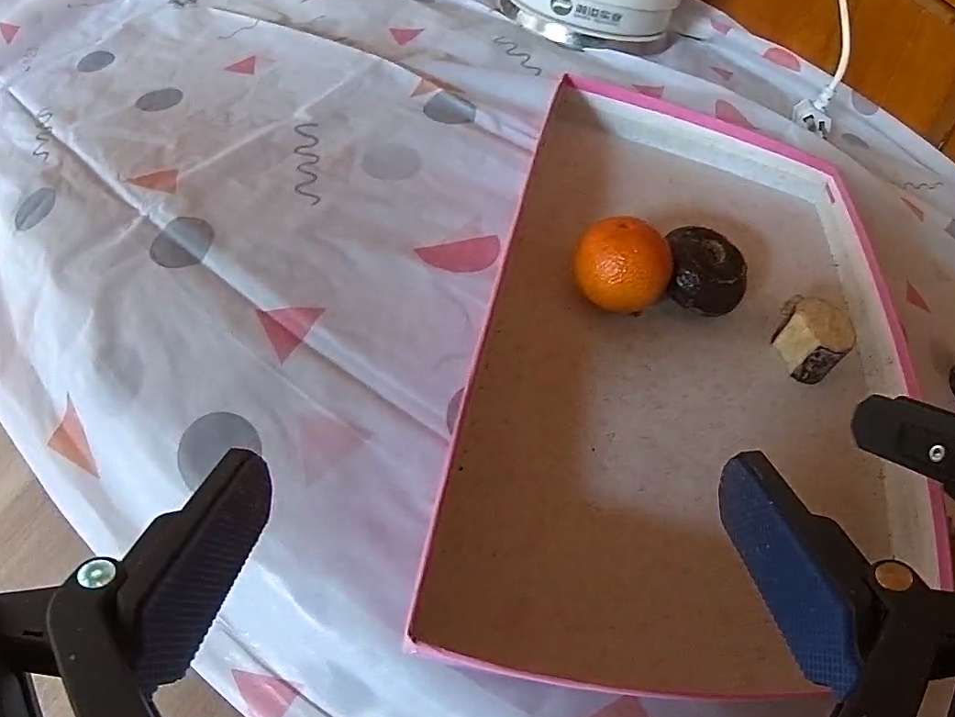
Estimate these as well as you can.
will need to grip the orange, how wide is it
0.039 meters
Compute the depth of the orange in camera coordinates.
0.207 meters
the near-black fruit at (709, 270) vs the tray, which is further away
The near-black fruit
